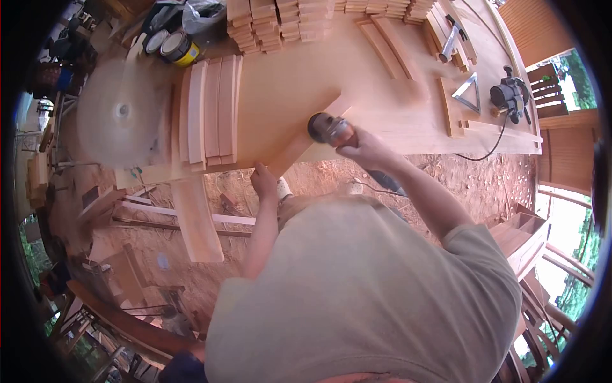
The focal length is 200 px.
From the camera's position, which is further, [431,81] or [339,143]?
[431,81]

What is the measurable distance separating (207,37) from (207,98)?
290mm

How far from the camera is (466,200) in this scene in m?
1.319

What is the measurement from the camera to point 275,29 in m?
0.423

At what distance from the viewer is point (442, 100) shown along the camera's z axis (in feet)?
1.694

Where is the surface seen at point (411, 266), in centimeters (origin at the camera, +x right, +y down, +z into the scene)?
(13.1, 9.8, 20.4)

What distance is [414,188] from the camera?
0.349m

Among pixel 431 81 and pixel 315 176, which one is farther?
pixel 315 176

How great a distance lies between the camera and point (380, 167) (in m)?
0.394

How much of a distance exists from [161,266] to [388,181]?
1889 mm

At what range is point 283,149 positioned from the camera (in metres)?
0.549

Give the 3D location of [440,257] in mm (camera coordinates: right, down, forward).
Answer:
(174, 91, 199)

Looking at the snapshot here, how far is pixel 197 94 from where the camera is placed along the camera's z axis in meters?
0.477

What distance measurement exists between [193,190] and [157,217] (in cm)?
125.1

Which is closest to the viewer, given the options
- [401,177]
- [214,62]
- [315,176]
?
[401,177]

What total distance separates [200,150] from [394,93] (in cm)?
62.8

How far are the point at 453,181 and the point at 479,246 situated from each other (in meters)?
1.501

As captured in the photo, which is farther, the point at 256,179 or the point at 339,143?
the point at 256,179

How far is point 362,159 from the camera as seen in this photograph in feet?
1.389

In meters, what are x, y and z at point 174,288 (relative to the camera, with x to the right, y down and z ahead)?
(-1.183, 0.908, 1.284)

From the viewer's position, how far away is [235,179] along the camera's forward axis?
1.364m

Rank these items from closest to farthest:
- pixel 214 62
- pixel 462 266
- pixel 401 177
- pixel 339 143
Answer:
1. pixel 462 266
2. pixel 401 177
3. pixel 339 143
4. pixel 214 62

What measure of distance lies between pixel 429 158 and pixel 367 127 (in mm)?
1016
